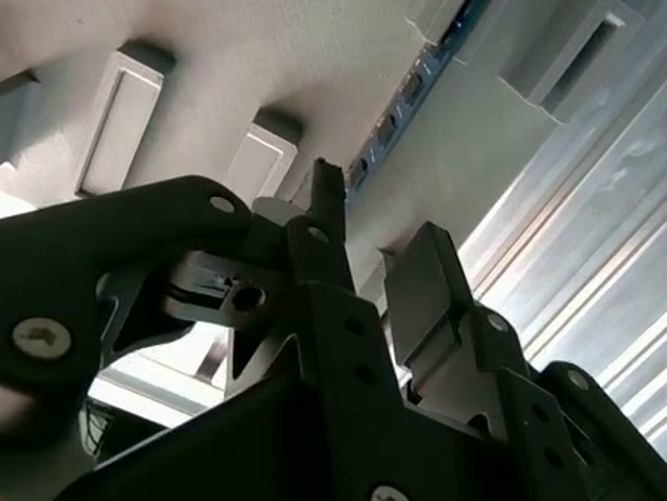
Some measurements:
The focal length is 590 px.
<question>Quick one: depth of the spot at [427, 68]? Answer in inches. No need to be exact. Return JSON.</question>
<answer>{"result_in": 7}</answer>
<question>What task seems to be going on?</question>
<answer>Handling a thin circuit board</answer>
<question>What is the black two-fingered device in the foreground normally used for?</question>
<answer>It is normally used for grasping and holding objects.</answer>
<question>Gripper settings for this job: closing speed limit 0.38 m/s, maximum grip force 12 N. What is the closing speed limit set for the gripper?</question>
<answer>0.38 m/s</answer>
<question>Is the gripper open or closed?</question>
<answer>The gripper is open, with a gap between its two fingers.</answer>
